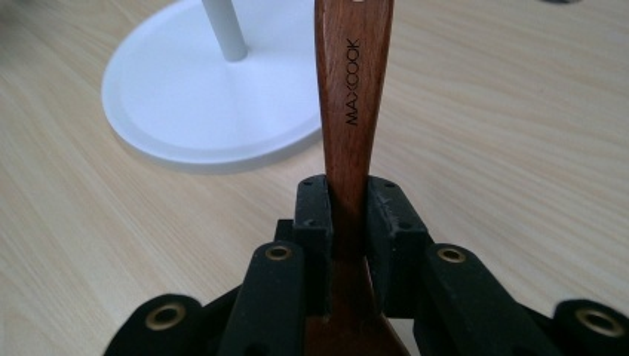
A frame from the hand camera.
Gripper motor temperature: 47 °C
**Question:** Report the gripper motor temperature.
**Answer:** The gripper motor temperature is 47 °C.

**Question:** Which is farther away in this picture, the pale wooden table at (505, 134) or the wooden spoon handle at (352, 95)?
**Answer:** The pale wooden table.

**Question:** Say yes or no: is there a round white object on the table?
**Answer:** Yes, there is.

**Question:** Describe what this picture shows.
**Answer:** A black robotic gripper holds a reddish-brown wooden utensil marked MAXCOOK above a pale wood-grain surface, with a round white base and grey post behind it.

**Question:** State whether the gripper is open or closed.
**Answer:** The gripper is closed around a wooden utensil.

